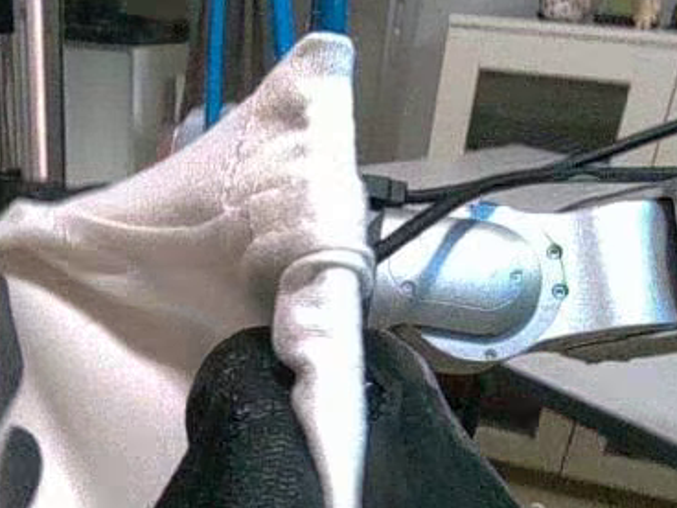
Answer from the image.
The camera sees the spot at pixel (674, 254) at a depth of 10.3 inches.
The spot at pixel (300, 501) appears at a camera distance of 2.4 inches.
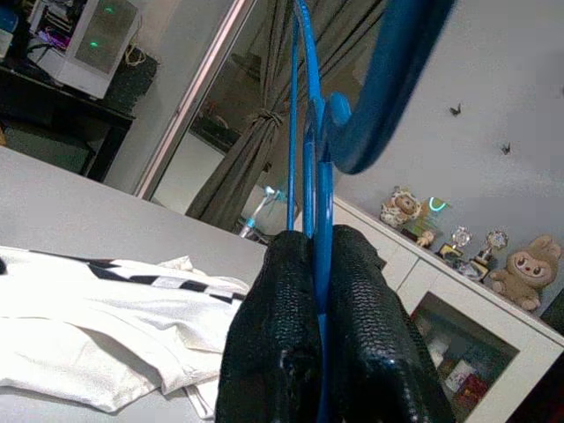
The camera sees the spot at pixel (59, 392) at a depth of 9.6 inches.
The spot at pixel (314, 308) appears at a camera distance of 2.6 inches.
